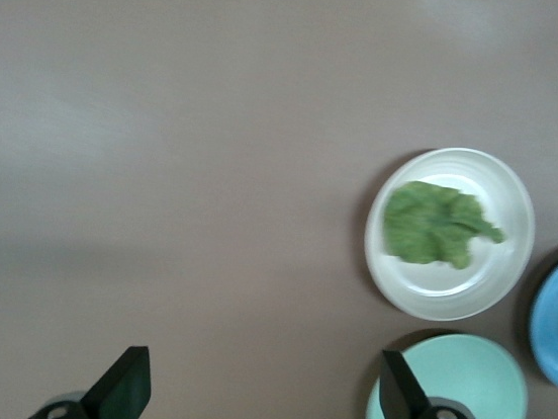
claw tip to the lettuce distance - 33.3cm
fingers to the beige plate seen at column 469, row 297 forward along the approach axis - 29.4cm
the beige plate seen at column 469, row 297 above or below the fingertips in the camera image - above
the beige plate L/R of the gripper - right
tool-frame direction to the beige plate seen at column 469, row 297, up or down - down
